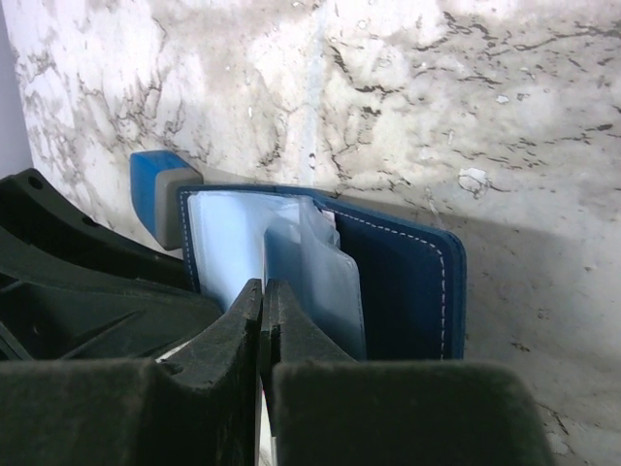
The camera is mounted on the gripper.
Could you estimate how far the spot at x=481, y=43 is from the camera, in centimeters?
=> ~10.5 centimeters
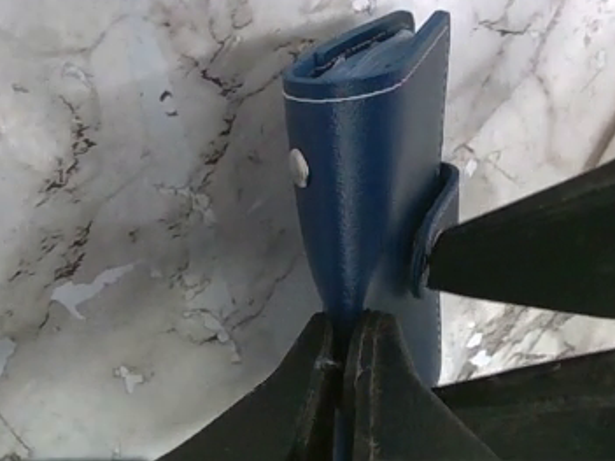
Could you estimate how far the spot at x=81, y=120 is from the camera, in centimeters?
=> ~15.5 centimeters
